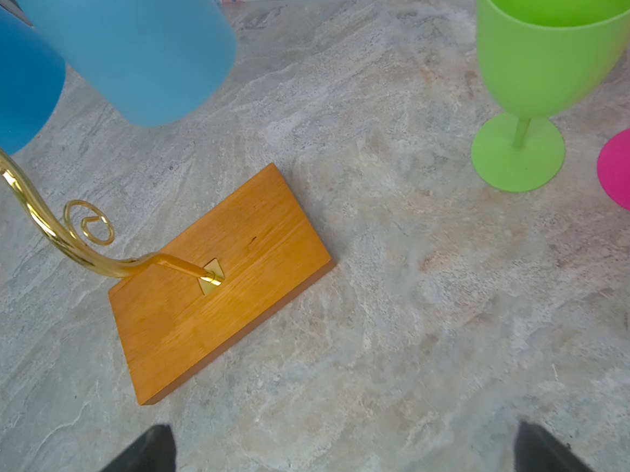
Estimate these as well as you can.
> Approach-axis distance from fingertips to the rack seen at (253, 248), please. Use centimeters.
It's 24.1 centimeters.
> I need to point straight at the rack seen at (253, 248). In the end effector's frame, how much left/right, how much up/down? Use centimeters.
It's 8.1 centimeters to the left and 7.5 centimeters down in the gripper's frame.
